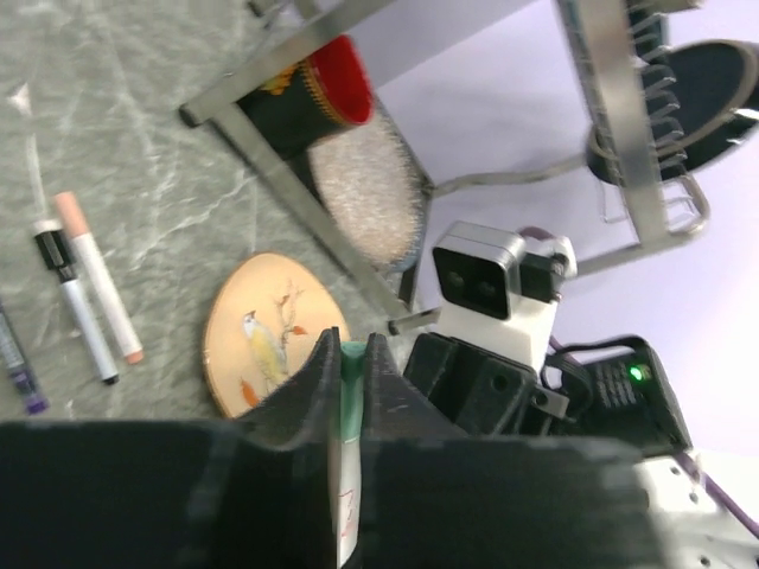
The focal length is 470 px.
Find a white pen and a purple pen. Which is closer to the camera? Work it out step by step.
White pen: at (72, 216), depth ~ 30.6 cm
Purple pen: at (21, 376), depth ~ 25.5 cm
Comparison: 25.5 < 30.6
Answer: purple pen
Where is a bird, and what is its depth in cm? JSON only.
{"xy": [269, 356], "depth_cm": 42.9}
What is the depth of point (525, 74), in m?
0.791
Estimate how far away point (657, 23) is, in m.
0.421
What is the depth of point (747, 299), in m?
0.648
